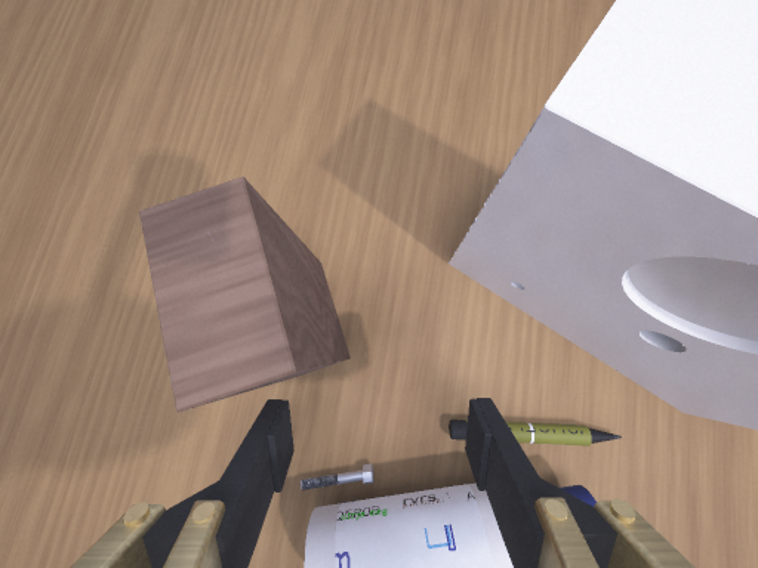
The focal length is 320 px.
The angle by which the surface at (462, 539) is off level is 26 degrees.
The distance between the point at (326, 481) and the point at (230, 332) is 140 mm.
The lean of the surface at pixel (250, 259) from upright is 90 degrees.
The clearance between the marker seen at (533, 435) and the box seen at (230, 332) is 73 mm.
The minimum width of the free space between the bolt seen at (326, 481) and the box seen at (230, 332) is 61 mm.
